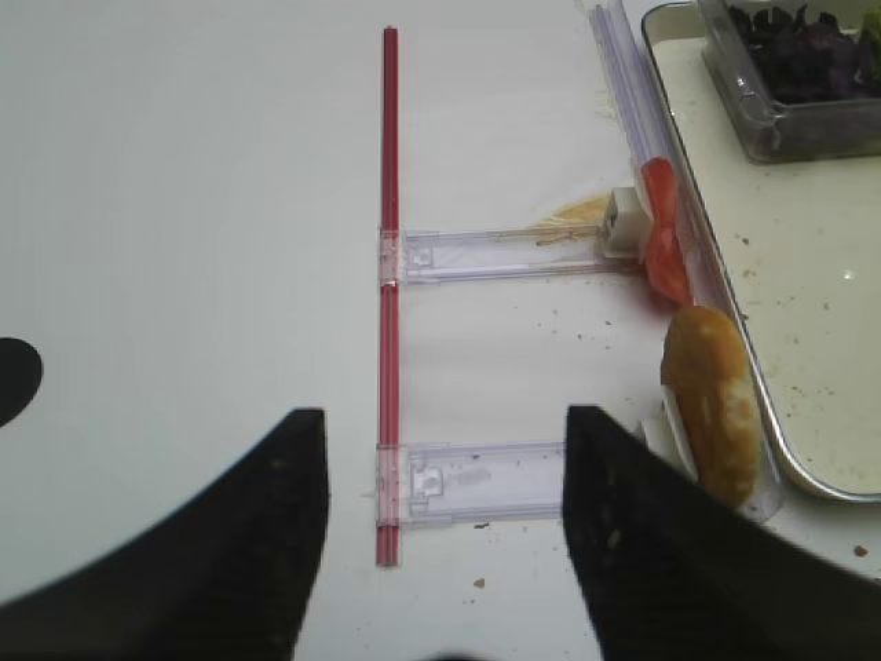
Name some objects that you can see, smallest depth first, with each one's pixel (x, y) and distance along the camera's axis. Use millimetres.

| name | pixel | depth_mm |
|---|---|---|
| bread roll | [705, 362] | 271 |
| red rod | [388, 537] | 320 |
| clear plastic strip | [434, 485] | 333 |
| red pepper | [664, 263] | 364 |
| black round object | [21, 365] | 381 |
| clear plastic strip | [424, 258] | 411 |
| clear plastic container | [770, 130] | 419 |
| metal tray | [679, 21] | 503 |

